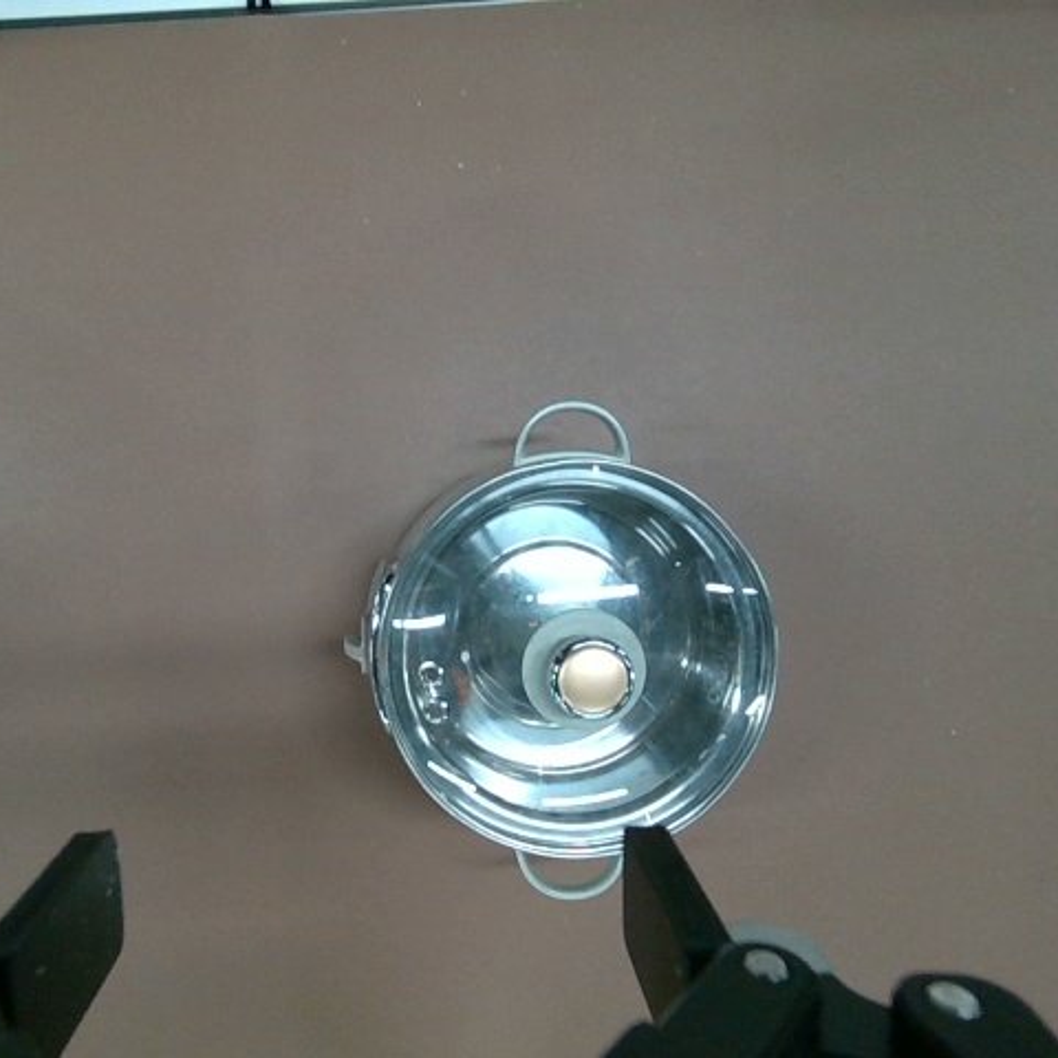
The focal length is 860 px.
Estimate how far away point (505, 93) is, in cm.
62.8
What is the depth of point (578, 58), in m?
0.627
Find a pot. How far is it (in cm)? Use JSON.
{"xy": [563, 649], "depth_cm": 47.0}
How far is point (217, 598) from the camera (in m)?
0.642
